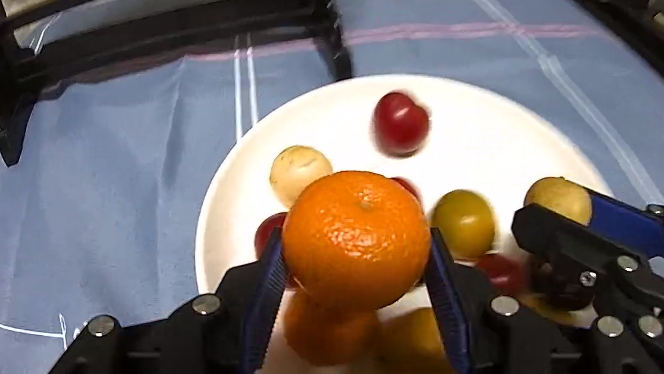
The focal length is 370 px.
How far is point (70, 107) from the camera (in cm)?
27.5
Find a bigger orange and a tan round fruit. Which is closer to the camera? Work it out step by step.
Bigger orange: pixel (355, 238), depth ≈ 9.6 cm
Tan round fruit: pixel (557, 195), depth ≈ 12.0 cm
Compare the depths: 9.6 < 12.0
Answer: bigger orange
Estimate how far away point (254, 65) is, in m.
0.341
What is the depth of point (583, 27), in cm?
43.3
